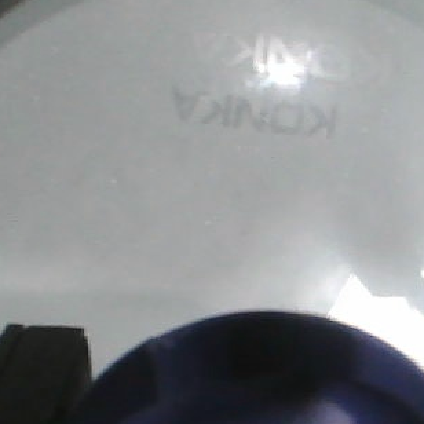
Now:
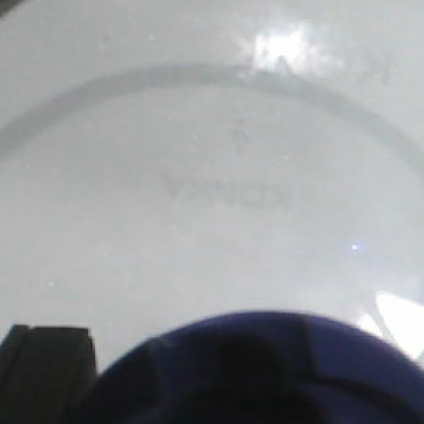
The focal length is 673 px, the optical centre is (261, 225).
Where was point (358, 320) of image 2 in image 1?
[408, 304]
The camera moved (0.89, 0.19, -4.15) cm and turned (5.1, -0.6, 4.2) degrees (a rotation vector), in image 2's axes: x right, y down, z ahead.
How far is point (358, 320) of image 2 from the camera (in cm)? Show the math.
Same point in image 1: (408, 304)
Lens distortion: small
With the camera's turn undone = (408, 304) rotated by (-5.1, 0.6, -4.2) degrees = (425, 354)
Parallax in x = 425 - 358 = 67 px
Pixels from centre = 425 - 261 = 164 px
Depth = (focal length * move right - pixels from centre * move ahead) / parallax = (673 * 0.89 - 164 * (-4.15)) / 67 = (598.97 - (-680.6)) / 67 = 1279.57 / 67 = 19.1 cm
